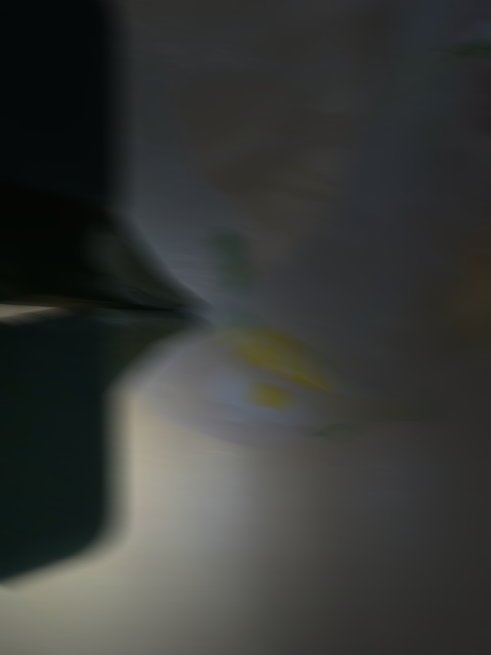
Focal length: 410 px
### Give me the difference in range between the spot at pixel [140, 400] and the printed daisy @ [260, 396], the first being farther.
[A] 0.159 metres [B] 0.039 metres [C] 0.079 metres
B

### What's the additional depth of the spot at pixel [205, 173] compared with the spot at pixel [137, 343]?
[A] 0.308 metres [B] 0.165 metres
B

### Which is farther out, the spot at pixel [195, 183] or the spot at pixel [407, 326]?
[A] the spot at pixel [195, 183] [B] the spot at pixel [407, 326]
A

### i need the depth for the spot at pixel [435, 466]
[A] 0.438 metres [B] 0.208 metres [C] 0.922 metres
B

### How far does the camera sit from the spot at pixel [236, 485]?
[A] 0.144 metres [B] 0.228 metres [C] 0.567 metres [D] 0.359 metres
B

